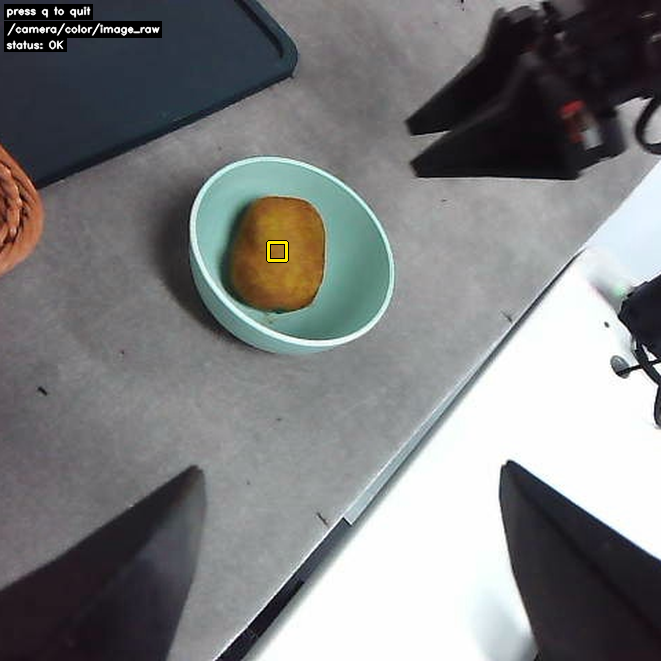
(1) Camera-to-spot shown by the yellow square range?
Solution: 352 mm
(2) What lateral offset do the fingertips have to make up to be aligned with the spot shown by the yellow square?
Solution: left: 45 mm
